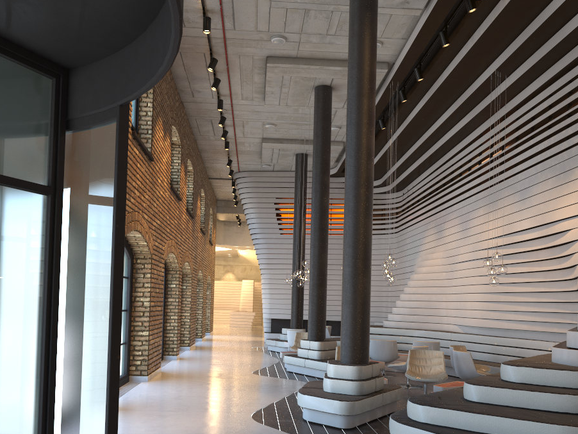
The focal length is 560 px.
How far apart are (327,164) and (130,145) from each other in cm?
479

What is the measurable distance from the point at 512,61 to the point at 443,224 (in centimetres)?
531

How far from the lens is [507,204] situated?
1077 centimetres

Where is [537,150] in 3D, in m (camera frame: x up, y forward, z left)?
(1.10, 9.82, -4.20)

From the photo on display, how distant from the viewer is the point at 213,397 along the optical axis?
27.3 ft

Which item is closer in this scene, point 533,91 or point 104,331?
point 104,331

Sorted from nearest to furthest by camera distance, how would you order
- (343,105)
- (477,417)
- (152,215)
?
(477,417) → (152,215) → (343,105)

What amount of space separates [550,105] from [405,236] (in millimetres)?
8611

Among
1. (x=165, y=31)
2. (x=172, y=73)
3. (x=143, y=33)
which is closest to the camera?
(x=165, y=31)

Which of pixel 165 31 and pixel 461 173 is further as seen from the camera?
pixel 461 173

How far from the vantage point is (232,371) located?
11.5 m

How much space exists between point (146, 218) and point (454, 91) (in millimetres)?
6561

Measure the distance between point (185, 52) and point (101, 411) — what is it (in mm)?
9325

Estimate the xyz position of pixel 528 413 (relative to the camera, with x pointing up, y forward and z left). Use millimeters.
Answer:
(-1717, 4803, -2100)

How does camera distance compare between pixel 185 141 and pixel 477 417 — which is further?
pixel 185 141

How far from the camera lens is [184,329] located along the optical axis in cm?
1631

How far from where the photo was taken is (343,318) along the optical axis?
7194 millimetres

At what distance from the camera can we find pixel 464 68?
10.6m

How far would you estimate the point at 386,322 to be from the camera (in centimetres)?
1475

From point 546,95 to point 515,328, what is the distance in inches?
169

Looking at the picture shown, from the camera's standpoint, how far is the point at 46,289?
3023mm

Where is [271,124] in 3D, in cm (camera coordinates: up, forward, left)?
(238, 1517, 46)

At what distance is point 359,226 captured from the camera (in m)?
7.27
